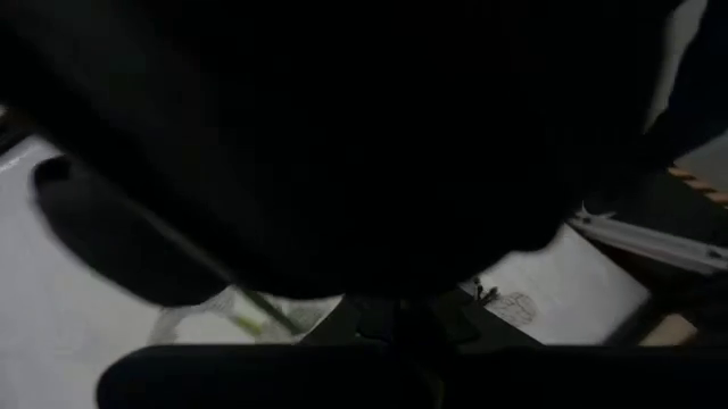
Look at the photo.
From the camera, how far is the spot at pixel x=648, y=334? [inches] I'd say 14.2 in.
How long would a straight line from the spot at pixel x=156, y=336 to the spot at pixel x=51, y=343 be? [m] They're about 0.164 m apart.
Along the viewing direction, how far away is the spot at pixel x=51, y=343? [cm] About 50.5 cm.
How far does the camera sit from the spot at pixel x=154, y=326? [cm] The spot at pixel x=154, y=326 sits about 48.4 cm away.
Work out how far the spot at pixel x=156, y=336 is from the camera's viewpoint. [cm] I'd estimate 47.8 cm.
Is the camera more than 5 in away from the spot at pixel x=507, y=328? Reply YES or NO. NO
